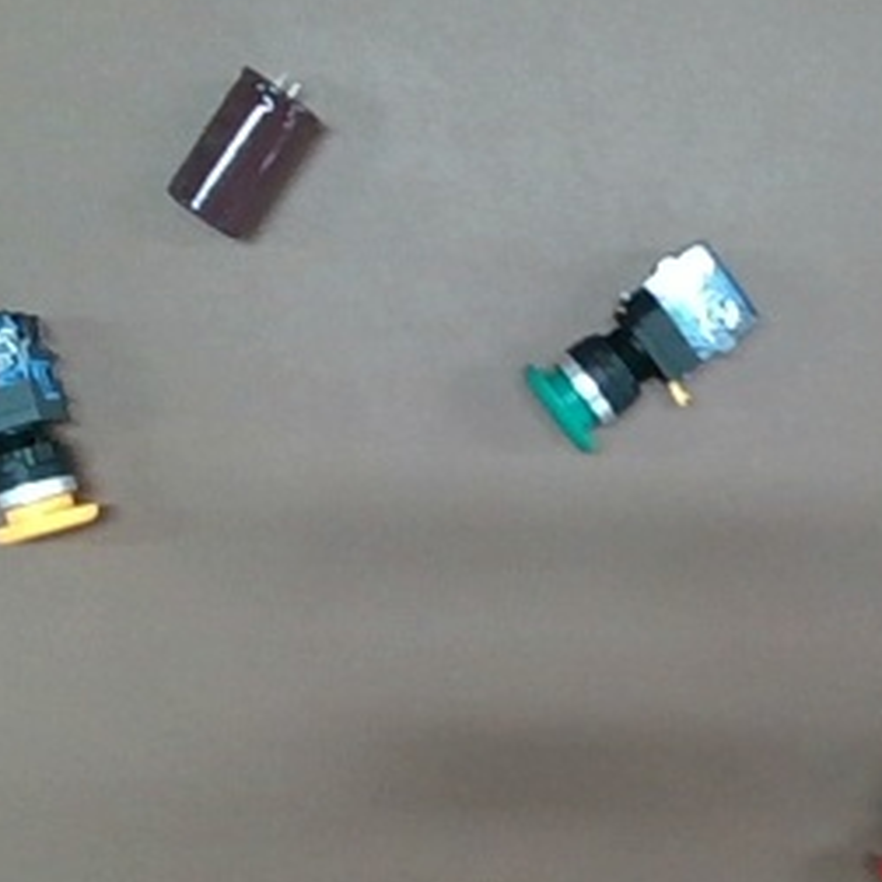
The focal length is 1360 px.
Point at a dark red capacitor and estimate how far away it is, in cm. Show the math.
Position in the image: (260, 134)
Endpoints: (203, 220), (291, 85)
Span in the image = √((291 − 203)² + (220 − 85)²) = 161 px
Real span ≈ 5.4 cm
Depth = focal length × real span / span in the image = 1360 × 5.4 / 161 = 45.6 cm
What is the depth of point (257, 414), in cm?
50.0
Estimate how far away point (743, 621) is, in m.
0.512
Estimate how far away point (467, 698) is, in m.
0.520
